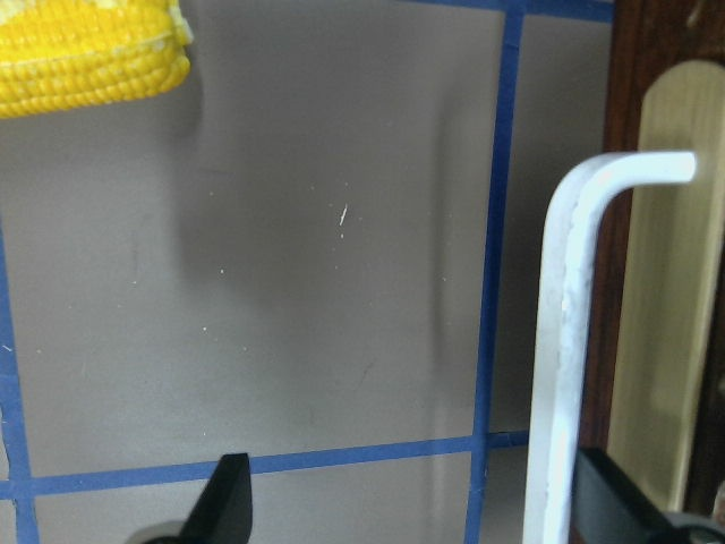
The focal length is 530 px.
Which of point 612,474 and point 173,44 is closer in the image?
point 612,474

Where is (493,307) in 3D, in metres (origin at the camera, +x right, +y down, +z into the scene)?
(0.072, 0.019, 0.296)

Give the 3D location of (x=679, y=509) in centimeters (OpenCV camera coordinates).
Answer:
(8.5, 6.4, 14.2)

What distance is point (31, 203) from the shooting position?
229 millimetres

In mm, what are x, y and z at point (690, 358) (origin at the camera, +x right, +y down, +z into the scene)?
(85, 22, 137)

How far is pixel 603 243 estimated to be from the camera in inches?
6.47

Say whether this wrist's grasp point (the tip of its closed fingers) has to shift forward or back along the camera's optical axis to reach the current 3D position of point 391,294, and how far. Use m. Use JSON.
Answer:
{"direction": "forward", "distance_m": 0.119}

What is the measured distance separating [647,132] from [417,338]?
6.60 inches

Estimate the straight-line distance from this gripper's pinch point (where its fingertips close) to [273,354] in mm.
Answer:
127

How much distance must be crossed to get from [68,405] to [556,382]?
0.747 feet

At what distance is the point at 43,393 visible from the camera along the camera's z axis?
0.816 feet

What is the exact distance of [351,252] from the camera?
0.27 m

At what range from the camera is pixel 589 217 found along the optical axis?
0.408 ft

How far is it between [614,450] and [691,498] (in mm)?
28

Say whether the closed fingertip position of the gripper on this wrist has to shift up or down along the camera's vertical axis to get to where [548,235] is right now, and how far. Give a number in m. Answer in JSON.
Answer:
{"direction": "up", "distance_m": 0.067}

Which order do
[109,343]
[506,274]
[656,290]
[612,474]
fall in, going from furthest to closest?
[506,274] > [109,343] > [656,290] > [612,474]

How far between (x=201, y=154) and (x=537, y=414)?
0.595 feet

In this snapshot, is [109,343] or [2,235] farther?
[109,343]

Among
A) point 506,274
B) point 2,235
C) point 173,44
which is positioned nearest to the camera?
point 173,44

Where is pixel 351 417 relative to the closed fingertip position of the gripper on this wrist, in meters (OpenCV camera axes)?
(-0.020, 0.022, 0.130)

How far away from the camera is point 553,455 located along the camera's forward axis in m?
0.14

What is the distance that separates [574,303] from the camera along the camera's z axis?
130 mm

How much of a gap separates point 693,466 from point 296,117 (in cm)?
20.4

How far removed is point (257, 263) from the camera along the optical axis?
0.848 feet

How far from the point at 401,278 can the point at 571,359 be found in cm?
14.9

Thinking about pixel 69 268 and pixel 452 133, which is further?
pixel 452 133

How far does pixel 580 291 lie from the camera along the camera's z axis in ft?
0.42
